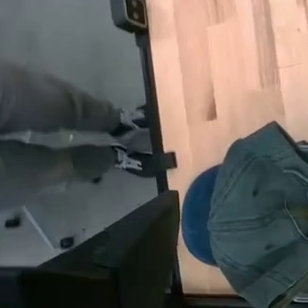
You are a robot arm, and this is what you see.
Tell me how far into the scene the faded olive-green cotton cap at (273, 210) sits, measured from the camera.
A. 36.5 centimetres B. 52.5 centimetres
A.

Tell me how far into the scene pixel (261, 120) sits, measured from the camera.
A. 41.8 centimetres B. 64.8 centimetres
A.

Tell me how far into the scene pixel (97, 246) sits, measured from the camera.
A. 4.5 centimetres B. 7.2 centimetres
B.

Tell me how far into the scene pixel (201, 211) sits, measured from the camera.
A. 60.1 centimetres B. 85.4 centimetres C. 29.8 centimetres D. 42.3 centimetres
D.

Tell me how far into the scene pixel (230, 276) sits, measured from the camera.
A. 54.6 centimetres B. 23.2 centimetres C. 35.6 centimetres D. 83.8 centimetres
C.

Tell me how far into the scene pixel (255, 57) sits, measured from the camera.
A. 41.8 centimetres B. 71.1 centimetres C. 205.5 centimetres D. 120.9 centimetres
A.

